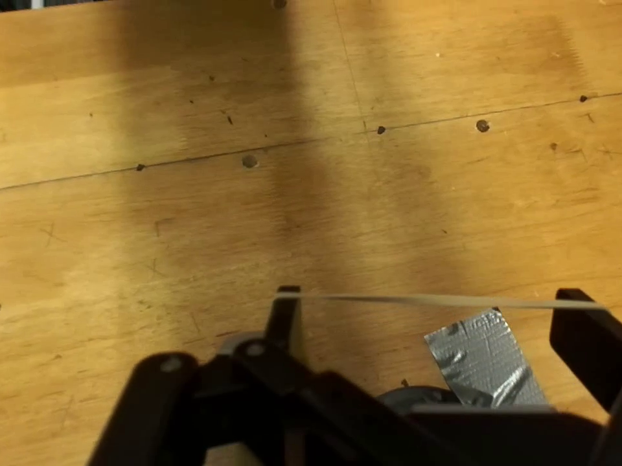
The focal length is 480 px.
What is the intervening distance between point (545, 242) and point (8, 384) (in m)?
0.313

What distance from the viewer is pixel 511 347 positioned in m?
0.261

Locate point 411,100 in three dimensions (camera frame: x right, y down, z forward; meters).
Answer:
(0.066, -0.088, 0.312)

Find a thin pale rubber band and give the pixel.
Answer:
[453, 300]

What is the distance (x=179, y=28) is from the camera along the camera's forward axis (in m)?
0.332

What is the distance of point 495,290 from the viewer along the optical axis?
0.893 feet

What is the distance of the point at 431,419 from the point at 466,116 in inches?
10.10

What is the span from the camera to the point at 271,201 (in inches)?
11.53

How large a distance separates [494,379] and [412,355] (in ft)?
0.151

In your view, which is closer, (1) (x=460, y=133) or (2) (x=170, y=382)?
(2) (x=170, y=382)

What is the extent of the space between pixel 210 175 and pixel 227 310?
8.6cm

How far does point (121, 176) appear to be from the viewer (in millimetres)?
300

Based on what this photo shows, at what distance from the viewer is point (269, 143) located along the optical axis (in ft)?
1.000

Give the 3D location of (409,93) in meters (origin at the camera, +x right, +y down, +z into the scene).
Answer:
(0.065, -0.093, 0.313)

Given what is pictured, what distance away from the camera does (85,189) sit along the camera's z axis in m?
0.298

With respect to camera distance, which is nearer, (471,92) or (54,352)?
(54,352)

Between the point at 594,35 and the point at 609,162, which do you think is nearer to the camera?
the point at 609,162

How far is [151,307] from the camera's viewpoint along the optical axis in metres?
0.274
